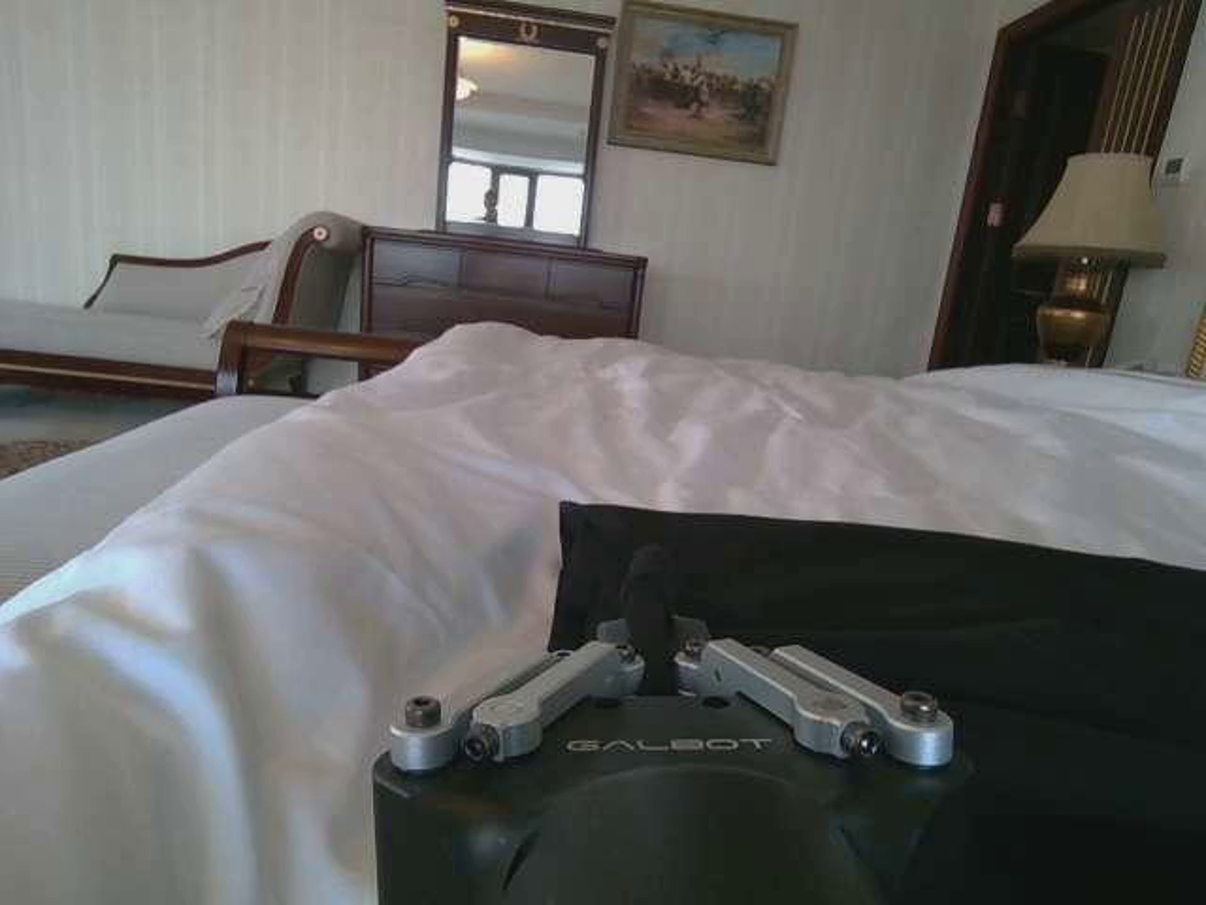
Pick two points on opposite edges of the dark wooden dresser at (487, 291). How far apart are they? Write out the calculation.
Real span ~ 113.6 cm
Edges: (364, 282), (640, 303)
Span in the image = sqrt((640 - 364)**2 + (303 - 282)**2) = 277 px
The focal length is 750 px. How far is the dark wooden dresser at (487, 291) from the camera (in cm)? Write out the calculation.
Depth = focal length * real span / span in the image = 750 * 113.6 / 277 = 307.6 cm
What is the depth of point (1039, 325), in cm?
253.1
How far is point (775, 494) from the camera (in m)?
0.524
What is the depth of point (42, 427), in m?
2.732
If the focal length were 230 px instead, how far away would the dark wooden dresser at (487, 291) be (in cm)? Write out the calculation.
Depth = focal length * real span / span in the image = 230 * 113.6 / 277 = 94.3 cm
